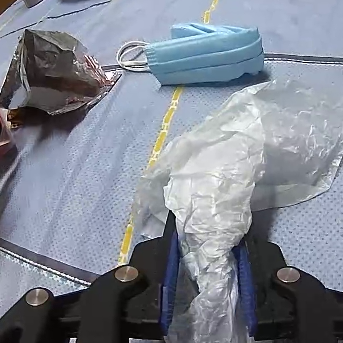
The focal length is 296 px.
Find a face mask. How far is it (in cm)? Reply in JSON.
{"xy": [210, 52], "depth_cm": 16.6}
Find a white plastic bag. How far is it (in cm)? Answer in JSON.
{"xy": [253, 154], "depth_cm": 11.0}
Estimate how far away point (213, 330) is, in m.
0.082
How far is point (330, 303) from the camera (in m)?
0.064
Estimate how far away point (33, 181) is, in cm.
16.6
